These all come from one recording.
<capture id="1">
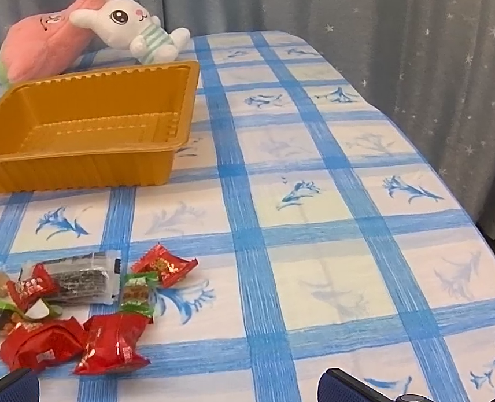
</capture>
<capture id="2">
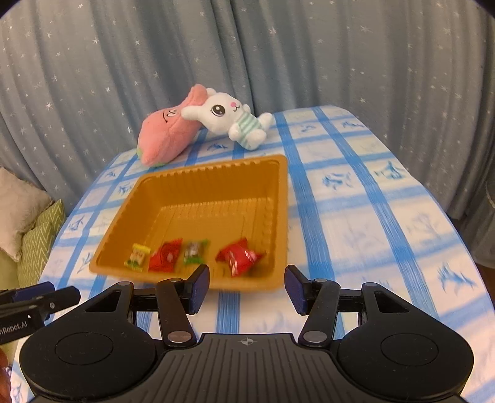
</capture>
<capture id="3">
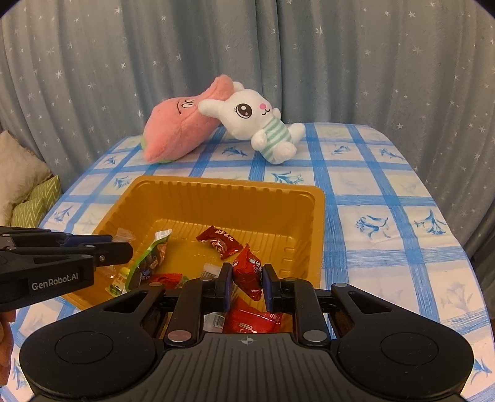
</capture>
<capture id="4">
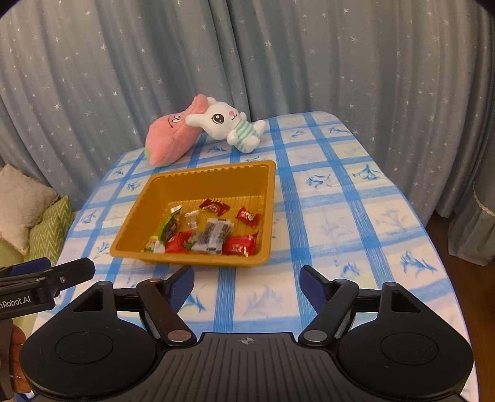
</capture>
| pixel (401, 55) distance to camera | 59.9 centimeters |
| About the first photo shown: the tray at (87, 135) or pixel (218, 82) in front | the tray at (87, 135) |
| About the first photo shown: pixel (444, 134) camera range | 122.8 centimeters |
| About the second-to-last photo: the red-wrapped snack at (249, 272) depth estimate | 13.0 centimeters |
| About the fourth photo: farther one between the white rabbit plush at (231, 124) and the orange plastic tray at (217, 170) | the white rabbit plush |
